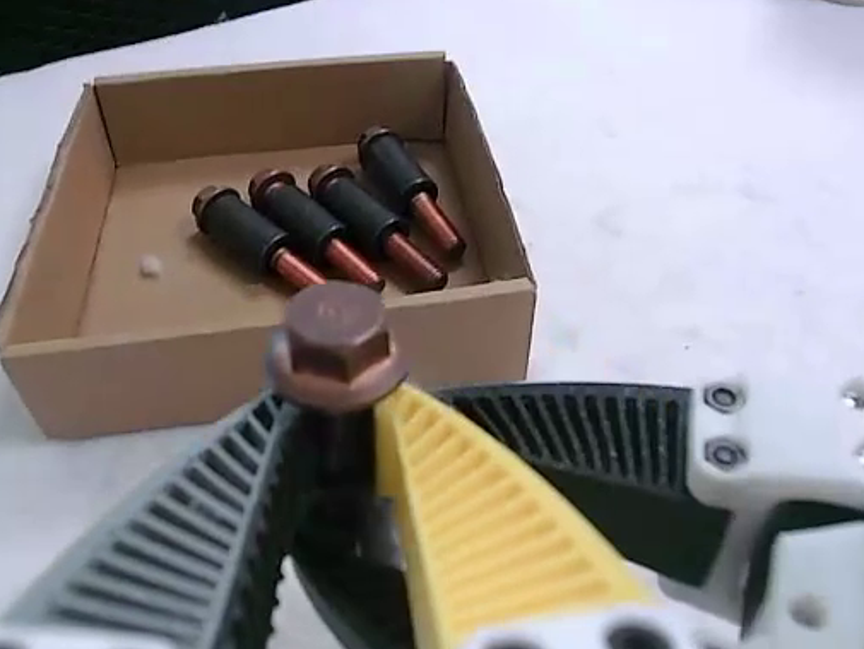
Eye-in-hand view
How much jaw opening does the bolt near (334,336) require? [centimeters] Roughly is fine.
2

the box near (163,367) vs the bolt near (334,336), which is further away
box

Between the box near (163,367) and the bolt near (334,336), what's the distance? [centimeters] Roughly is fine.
16

